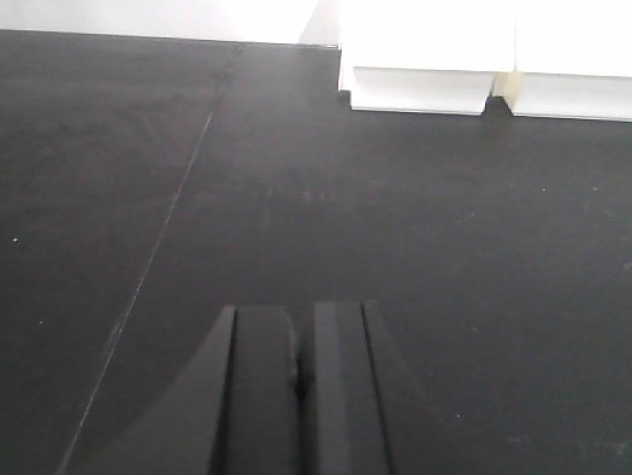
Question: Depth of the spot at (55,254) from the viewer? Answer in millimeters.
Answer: The spot at (55,254) sits about 372 mm away.

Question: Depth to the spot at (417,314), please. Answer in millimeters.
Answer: Depth: 347 mm.

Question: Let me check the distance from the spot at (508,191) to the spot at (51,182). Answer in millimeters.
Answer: Looks like 348 mm.

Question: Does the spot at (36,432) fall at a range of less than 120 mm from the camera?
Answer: No.

